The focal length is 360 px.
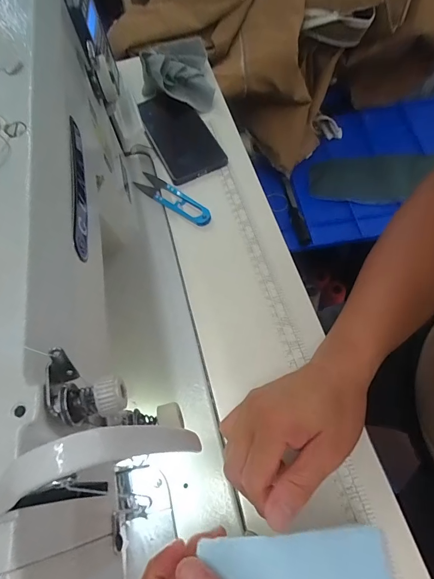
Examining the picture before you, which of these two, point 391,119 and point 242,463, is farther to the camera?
point 391,119

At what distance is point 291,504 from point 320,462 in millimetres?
33

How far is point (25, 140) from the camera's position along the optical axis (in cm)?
19.6

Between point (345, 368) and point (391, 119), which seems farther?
point (391, 119)

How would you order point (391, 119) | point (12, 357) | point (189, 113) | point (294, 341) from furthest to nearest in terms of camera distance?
point (391, 119) > point (189, 113) > point (294, 341) > point (12, 357)

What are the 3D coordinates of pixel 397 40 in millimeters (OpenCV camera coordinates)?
(328, -452, 661)

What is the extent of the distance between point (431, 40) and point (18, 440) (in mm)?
983

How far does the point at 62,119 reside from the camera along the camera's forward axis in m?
0.241

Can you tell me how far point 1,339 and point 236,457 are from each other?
19.5 centimetres

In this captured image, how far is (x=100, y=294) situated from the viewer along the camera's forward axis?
21.8 cm

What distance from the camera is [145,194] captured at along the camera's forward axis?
0.454 meters

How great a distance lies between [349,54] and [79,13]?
1.705 ft

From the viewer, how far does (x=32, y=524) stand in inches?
4.58

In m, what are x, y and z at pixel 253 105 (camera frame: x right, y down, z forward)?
(0.063, -0.317, 0.626)

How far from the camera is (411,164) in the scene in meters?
0.787

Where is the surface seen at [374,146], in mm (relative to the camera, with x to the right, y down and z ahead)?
(386, -352, 894)

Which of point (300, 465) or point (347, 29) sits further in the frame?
point (347, 29)

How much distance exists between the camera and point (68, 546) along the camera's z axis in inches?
5.05

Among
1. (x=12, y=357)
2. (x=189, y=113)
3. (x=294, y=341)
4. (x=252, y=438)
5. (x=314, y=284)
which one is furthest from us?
(x=314, y=284)

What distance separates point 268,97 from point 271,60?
9.1cm

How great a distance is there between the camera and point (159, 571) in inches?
9.10

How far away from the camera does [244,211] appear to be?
431 mm

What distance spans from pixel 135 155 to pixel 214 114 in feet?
0.400
